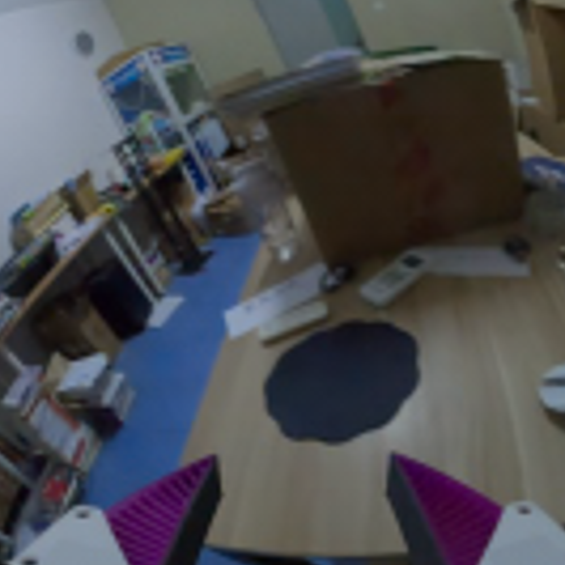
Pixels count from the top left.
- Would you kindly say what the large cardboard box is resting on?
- The large cardboard box is resting on the light wooden table.
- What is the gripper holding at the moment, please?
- Nothing, it is empty.
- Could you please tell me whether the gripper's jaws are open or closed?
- The gripper's jaws are open, with a wide gap between them.
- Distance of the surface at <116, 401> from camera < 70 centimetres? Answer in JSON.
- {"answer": false}
